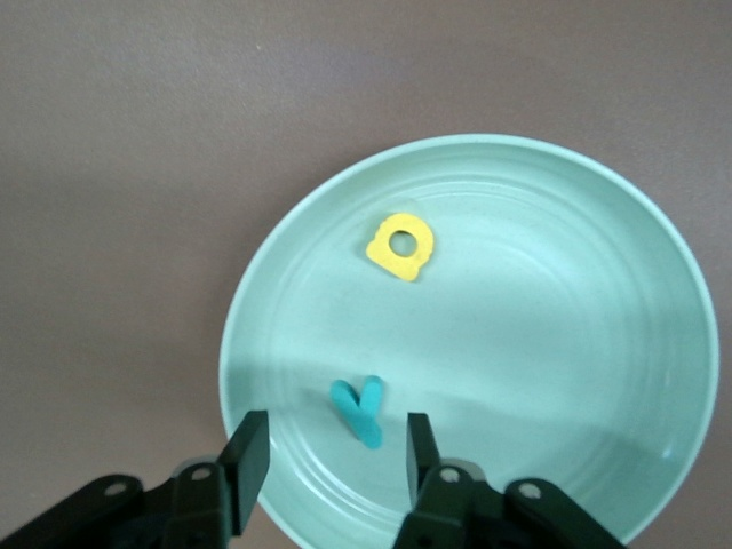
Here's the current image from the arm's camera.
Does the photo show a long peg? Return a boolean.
false
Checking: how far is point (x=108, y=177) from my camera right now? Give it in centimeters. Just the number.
18.9
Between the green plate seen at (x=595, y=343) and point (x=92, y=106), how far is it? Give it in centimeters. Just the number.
23.7
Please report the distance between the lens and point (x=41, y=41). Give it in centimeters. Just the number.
18.0
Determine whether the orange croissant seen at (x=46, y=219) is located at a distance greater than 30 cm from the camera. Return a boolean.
no orange croissant in this image
